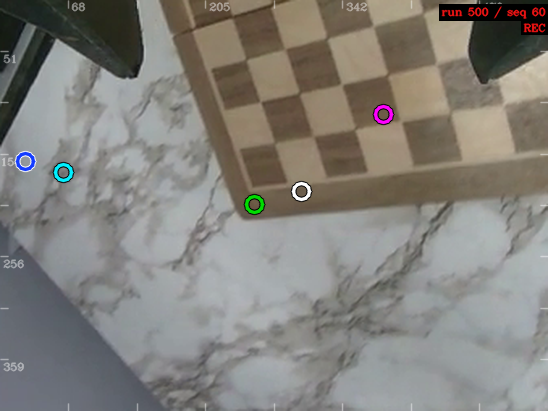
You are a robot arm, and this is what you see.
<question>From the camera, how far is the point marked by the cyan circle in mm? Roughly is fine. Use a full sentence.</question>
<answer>In this image, the depth of the point marked by the cyan circle is roughly 590 millimetres.</answer>
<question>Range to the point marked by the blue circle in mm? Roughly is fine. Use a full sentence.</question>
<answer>The point marked by the blue circle sits 611 millimetres from the camera.</answer>
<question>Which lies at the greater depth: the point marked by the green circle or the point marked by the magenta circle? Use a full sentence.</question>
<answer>When the point marked by the green circle and the point marked by the magenta circle are compared by camera distance, the farther is the point marked by the green circle.</answer>
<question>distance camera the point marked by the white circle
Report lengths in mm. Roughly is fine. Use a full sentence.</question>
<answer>The point marked by the white circle sits 439 millimetres from the camera.</answer>
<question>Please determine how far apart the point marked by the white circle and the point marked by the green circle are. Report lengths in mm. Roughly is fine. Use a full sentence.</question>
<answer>The vector from the point marked by the white circle to the point marked by the green circle has a length of 43 millimetres.</answer>
